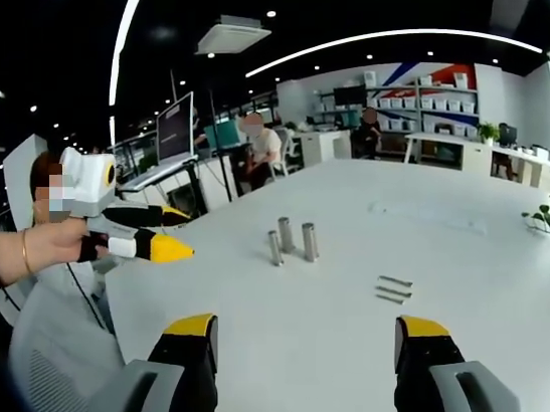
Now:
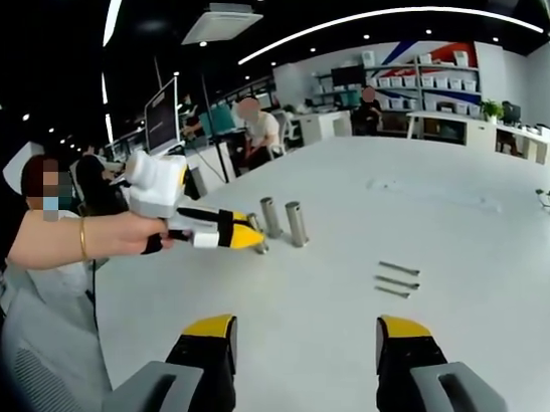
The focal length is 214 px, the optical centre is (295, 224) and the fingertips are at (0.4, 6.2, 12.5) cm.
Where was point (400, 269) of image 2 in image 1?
[396, 282]
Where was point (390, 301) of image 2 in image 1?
[388, 306]
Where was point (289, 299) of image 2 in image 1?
[304, 305]
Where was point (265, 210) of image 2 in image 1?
[282, 228]
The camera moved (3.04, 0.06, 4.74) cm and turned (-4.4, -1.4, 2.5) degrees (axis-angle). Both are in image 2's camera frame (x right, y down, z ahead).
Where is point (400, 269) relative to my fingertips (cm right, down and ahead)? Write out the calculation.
In image 1: (396, 282)
Lens distortion: too large to triangulate
Depth ≈ 23.2 cm
Right of the camera ≈ 12.7 cm
Down from the camera ≈ 5.5 cm
Offset = (right, down, depth) − fingertips = (12.7, 5.5, 23.2) − (0.4, 6.2, 12.5) = (12.3, -0.7, 10.7) cm
Between the fingers? no
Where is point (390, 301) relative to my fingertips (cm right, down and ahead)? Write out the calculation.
In image 1: (388, 306)
Lens distortion: too large to triangulate
Depth ≈ 19.9 cm
Right of the camera ≈ 10.0 cm
Down from the camera ≈ 8.1 cm
Offset = (right, down, depth) − fingertips = (10.0, 8.1, 19.9) − (0.4, 6.2, 12.5) = (9.6, 1.9, 7.4) cm
Between the fingers? no
